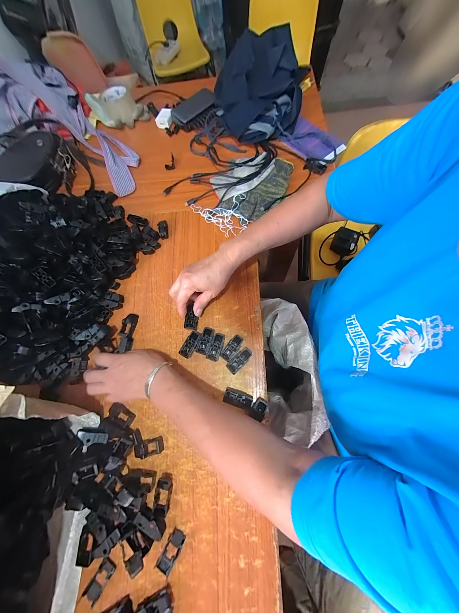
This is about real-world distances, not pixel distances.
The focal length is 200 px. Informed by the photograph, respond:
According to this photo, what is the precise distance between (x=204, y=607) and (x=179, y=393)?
0.303 meters

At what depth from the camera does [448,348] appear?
0.582 feet

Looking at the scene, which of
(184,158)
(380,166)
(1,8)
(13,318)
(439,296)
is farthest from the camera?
(1,8)

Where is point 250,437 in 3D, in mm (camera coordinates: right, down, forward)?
(27, 165, 256)

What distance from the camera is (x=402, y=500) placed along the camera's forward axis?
0.138 meters

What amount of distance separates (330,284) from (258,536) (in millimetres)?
472

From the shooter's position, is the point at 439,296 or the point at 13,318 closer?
the point at 439,296

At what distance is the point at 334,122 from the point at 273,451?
1.915m

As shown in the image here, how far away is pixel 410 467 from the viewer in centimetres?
15.0

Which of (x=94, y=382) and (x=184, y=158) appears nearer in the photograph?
(x=94, y=382)

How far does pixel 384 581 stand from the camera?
137 millimetres

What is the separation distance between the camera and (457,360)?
0.548 feet

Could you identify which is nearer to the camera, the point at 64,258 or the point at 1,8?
the point at 64,258

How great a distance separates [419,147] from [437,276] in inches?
5.14

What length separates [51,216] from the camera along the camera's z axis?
0.418 metres

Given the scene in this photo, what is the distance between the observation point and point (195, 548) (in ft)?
1.008

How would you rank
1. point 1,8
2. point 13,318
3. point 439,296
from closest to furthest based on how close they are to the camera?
point 439,296
point 13,318
point 1,8

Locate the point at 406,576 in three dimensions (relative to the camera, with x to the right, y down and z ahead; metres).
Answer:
(0.110, 0.167, 0.125)

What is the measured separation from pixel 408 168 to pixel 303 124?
0.472m

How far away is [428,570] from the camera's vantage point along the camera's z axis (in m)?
0.114

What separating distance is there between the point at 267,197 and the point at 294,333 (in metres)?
0.315

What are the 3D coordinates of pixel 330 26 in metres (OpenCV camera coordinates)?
(0.669, -1.857, 1.341)

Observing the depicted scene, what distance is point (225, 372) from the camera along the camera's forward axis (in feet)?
1.234
